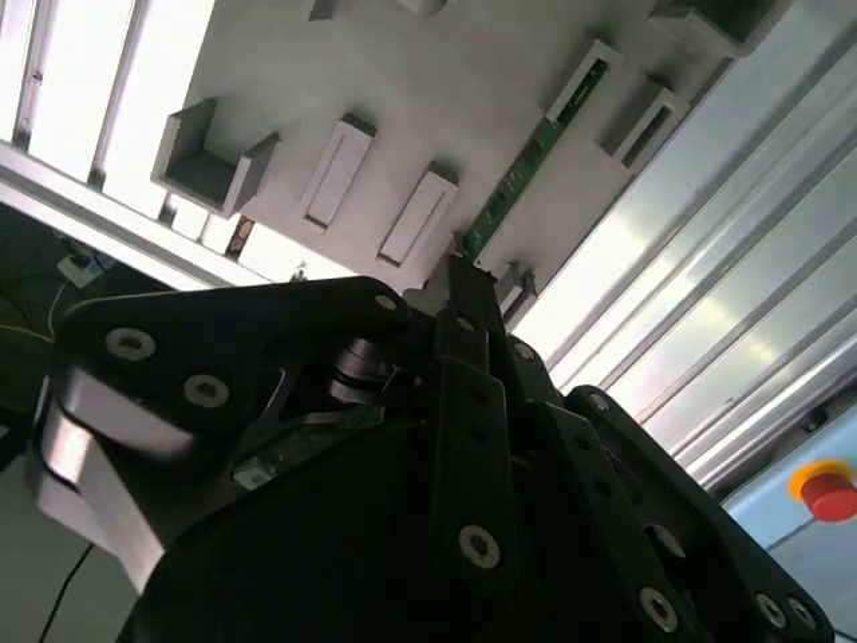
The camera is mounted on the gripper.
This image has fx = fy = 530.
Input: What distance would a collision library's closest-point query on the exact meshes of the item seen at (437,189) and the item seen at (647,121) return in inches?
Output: 3 inches
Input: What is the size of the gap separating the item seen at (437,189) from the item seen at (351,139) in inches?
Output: 1 inch
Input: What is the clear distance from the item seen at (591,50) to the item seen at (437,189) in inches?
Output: 2 inches
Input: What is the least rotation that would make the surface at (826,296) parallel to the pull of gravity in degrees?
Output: 90 degrees
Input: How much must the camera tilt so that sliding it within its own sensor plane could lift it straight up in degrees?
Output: 58 degrees
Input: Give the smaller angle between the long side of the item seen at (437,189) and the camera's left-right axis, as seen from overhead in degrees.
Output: 61 degrees
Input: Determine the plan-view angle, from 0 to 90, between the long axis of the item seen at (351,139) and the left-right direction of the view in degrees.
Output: 61 degrees
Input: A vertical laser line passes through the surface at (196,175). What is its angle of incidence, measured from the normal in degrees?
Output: 82 degrees
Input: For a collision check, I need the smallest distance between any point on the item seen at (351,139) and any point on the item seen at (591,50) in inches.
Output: 3 inches
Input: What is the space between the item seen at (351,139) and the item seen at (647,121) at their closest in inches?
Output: 4 inches
